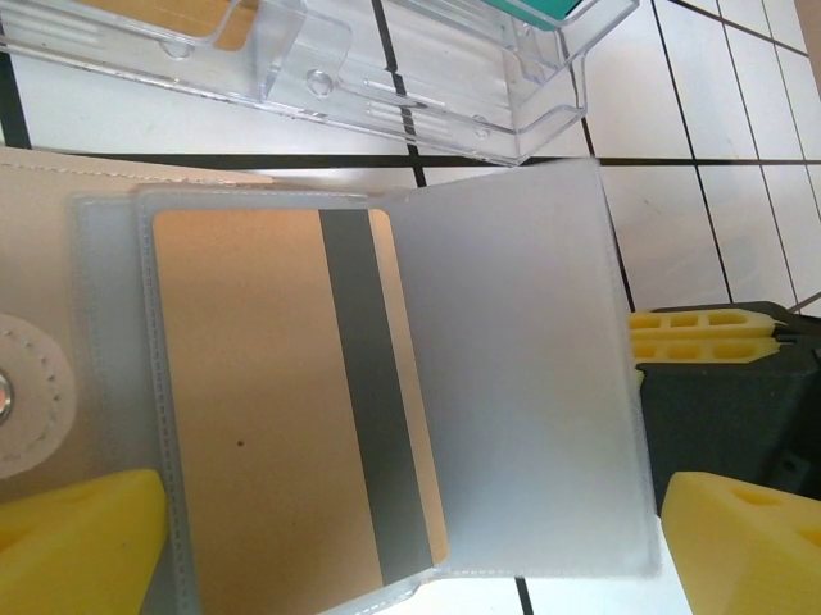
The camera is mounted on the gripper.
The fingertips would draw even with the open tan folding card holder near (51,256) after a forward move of 23 millimeters.
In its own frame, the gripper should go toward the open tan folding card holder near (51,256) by 71 millimeters to the left and 38 millimeters up.
